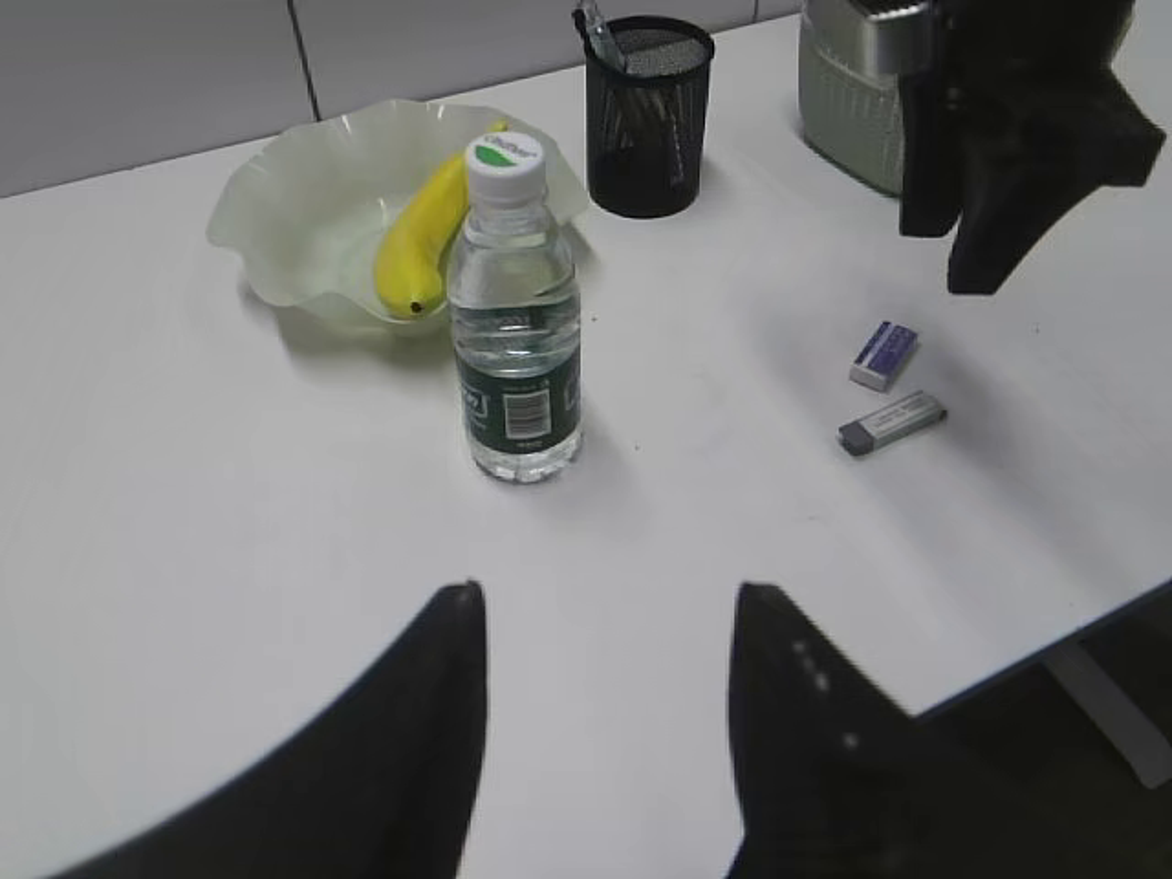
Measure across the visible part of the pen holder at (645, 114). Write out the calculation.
True size ≈ 7.5 cm
Opposite edges: (586, 109), (705, 109)
Size in pixels = 705 - 586 = 119 px
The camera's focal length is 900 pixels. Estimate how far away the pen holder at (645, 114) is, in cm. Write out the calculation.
Distance = focal length · true size / size in pixels = 900 · 7.5 / 119 = 56.7 cm
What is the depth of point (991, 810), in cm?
7.0
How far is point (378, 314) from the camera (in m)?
0.469
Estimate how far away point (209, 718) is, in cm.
36.5
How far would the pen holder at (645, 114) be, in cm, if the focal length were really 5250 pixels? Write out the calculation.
Distance = focal length · true size / size in pixels = 5250 · 7.5 / 119 = 330.9 cm
